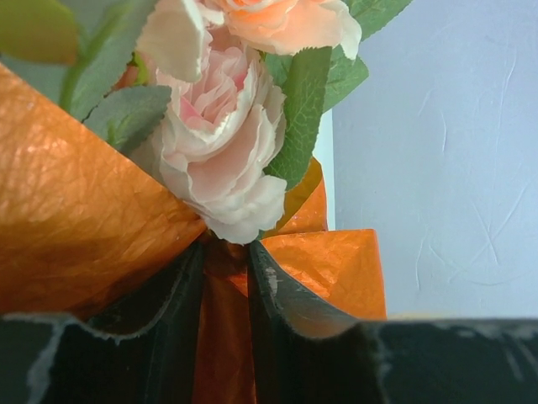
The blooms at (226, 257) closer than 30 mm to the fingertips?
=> yes
